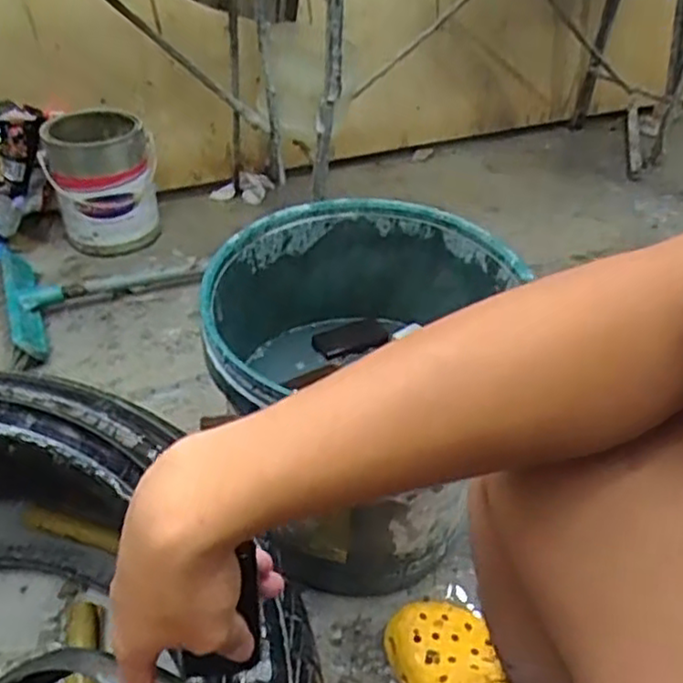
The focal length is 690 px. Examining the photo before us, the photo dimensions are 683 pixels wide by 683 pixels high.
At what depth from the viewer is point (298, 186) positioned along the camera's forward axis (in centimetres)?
134.8

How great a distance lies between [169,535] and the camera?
0.278 meters

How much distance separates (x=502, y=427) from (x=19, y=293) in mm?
967

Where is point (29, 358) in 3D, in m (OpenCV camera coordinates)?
(-0.444, 0.024, 0.987)

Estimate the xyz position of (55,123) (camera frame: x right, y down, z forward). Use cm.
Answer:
(-48.0, -36.5, 116.3)

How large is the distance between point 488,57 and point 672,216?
50.2cm

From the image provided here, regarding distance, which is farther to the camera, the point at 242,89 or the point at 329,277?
the point at 242,89

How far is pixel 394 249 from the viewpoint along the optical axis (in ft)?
2.536

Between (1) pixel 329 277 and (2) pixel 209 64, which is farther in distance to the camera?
(2) pixel 209 64

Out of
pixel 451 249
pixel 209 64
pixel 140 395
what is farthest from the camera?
pixel 209 64

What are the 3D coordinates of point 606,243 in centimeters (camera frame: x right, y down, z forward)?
(52.5, -19.4, 137.2)

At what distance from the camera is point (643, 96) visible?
1.686 metres

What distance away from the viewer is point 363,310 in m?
0.812

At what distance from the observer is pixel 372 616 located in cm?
74.0

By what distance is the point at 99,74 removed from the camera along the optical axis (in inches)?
47.74

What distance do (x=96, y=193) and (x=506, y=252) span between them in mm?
769

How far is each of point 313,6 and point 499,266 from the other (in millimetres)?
761

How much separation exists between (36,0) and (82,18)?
75 mm

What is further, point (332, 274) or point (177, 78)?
point (177, 78)

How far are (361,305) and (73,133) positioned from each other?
27.06 inches

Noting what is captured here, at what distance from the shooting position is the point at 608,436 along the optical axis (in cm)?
28.7

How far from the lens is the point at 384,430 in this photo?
0.277 m

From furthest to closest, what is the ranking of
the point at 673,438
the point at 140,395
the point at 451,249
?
the point at 140,395, the point at 451,249, the point at 673,438
